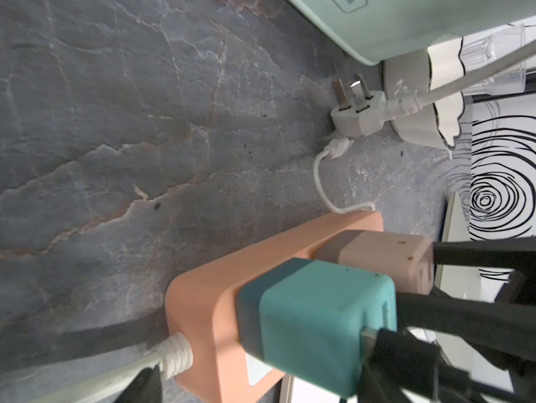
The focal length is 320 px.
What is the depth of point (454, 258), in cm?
15.6
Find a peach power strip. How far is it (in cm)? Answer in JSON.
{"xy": [227, 379], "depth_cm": 11.5}
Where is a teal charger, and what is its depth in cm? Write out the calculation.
Location: (306, 308)
Edge pixels: (289, 374), (337, 264)
Apparent size = sqrt((337 - 289)^2 + (374 - 264)^2) = 120 px
Physical size ≈ 4.0 cm
Distance from the camera = focal length * physical size / apparent size = 320 * 4.0 / 120 = 10.7 cm
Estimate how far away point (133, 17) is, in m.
0.122
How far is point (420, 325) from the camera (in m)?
0.121
